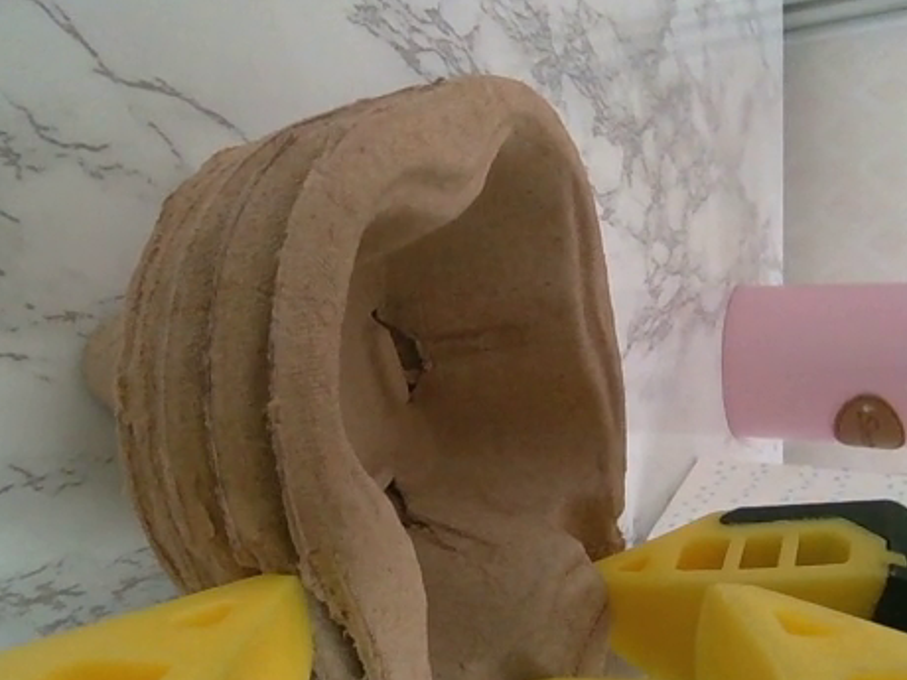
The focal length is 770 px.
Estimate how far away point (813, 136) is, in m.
0.711
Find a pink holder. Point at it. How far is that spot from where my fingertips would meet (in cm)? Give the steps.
Where the fingertips would meet: at (506, 619), depth ≈ 9.5 cm
Pink holder: at (852, 363), depth ≈ 45.6 cm
Ahead = object depth - fingertip depth = 45.6 - 9.5 = 36.1 cm
Right of the fingertips ≈ 20.9 cm
Down from the fingertips ≈ -3.9 cm
Straight-line distance = √(ahead² + right² + down²) = √(36.1² + 20.9² + (-3.9)²) = 41.9 cm
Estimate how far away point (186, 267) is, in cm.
9.0
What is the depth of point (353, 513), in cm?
8.7
